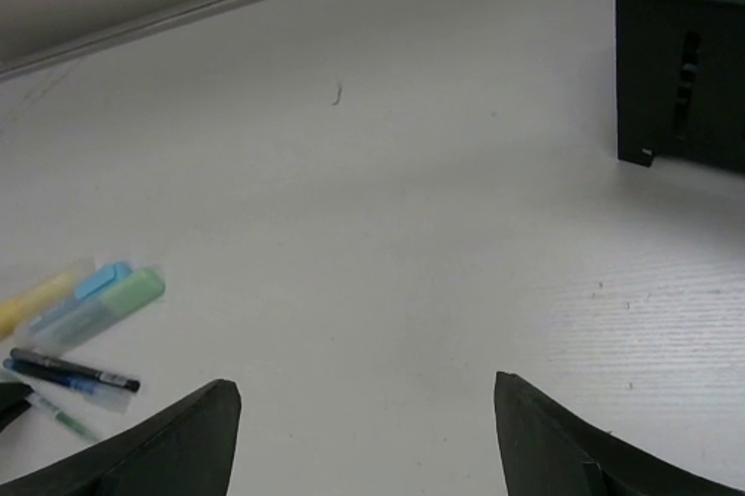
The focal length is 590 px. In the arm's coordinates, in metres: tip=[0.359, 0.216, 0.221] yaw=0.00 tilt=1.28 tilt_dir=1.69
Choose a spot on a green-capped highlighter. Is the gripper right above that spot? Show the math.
Green-capped highlighter: pixel (144, 285)
Spot straight below the gripper: (513, 474)
Error right in the picture ≈ -0.256 m
Error up in the picture ≈ 0.146 m
Picture right, in the arm's axes = (cos(yaw), sin(yaw)) = (cos(0.00), sin(0.00)) = (1.000, 0.000)
Picture up, in the arm's axes = (-sin(yaw), cos(yaw)) = (0.000, 1.000)
Move = error right * picture right + error up * picture up = -0.256 * (1.000, 0.000) + 0.146 * (0.000, 1.000) = (-0.256, 0.146) m
Target = tip + move = (0.359, 0.216) + (-0.256, 0.146) = (0.103, 0.362) m
Length of the move = sqrt((-0.256)^2 + 0.146^2) = 0.295 m
Lined up (within 0.02 m)? 0.295 >= 0.02, so no
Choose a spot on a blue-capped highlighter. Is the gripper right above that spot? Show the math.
Blue-capped highlighter: pixel (114, 273)
Spot straight below the gripper: (513, 474)
Error right in the picture ≈ -0.287 m
Error up in the picture ≈ 0.162 m
Picture right, in the arm's axes = (cos(yaw), sin(yaw)) = (cos(0.00), sin(0.00)) = (1.000, 0.000)
Picture up, in the arm's axes = (-sin(yaw), cos(yaw)) = (0.000, 1.000)
Move = error right * picture right + error up * picture up = -0.287 * (1.000, 0.000) + 0.162 * (0.000, 1.000) = (-0.287, 0.162) m
Target = tip + move = (0.359, 0.216) + (-0.287, 0.162) = (0.072, 0.378) m
Length of the move = sqrt((-0.287)^2 + 0.162^2) = 0.330 m
Lined up (within 0.02 m)? 0.330 >= 0.02, so no
